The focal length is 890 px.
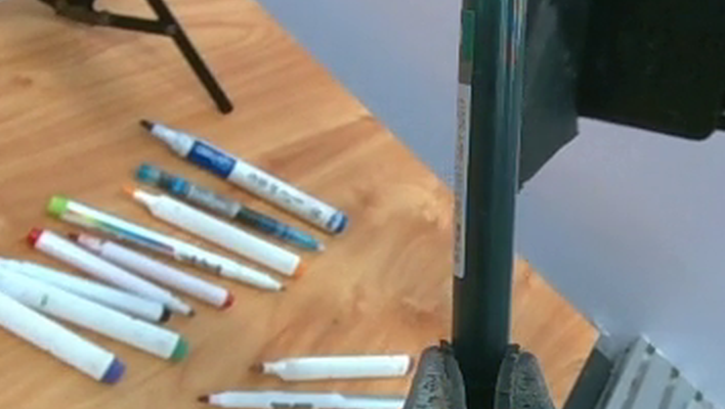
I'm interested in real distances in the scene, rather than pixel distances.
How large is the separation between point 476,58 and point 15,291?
1.120 ft

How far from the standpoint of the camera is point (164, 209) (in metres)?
0.510

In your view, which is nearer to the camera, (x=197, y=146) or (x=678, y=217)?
(x=197, y=146)

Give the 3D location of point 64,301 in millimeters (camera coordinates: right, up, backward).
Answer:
(-134, -45, -426)

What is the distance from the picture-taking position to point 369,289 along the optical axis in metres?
0.574

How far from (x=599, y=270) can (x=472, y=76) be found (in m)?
0.642

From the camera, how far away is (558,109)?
22.7 centimetres

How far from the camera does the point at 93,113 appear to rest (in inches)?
21.38

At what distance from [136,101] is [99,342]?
0.632ft

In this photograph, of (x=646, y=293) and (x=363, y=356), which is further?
(x=646, y=293)

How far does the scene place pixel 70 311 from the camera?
42.7cm

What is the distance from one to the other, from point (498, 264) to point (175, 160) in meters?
0.441

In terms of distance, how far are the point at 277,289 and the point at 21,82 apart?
0.181m

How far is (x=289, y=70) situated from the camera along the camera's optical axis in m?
0.708

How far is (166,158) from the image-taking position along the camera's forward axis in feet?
1.809

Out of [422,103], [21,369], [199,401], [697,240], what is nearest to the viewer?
[21,369]

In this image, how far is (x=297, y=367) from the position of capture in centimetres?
48.1

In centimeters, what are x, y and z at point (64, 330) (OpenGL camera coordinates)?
(-13.0, -5.7, -41.4)

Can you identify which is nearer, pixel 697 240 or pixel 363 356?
pixel 363 356

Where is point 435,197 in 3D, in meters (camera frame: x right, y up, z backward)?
(0.059, 0.005, -0.704)

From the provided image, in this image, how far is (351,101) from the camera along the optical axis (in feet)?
2.393

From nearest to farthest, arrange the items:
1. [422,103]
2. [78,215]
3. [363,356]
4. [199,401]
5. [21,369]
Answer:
1. [21,369]
2. [199,401]
3. [78,215]
4. [363,356]
5. [422,103]

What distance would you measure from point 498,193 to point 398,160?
1.891ft
